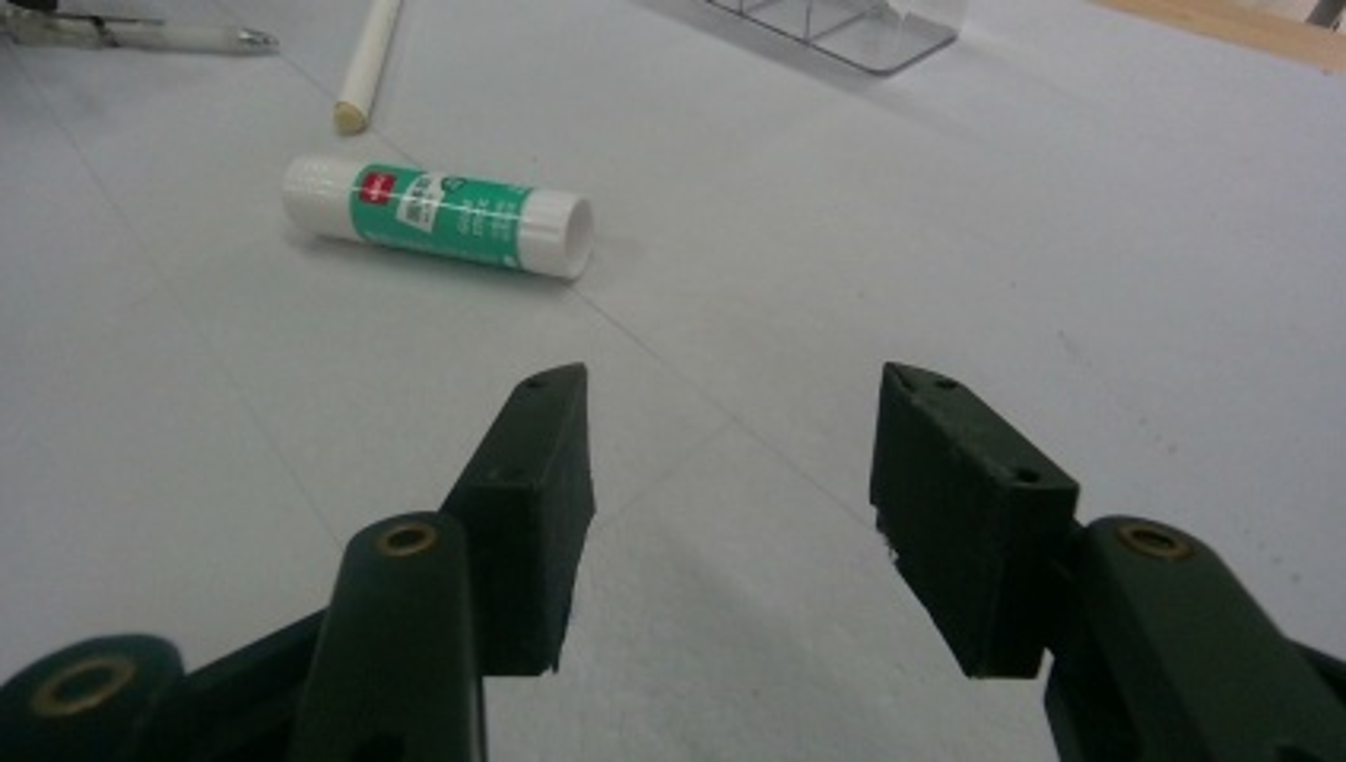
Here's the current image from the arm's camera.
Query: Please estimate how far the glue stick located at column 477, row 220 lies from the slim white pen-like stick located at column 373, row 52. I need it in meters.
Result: About 0.158 m.
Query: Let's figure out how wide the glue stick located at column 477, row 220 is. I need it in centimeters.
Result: About 2.4 cm.
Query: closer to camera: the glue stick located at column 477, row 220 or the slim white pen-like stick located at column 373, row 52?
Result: The glue stick.
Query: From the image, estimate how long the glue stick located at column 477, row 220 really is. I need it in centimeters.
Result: About 10.0 cm.
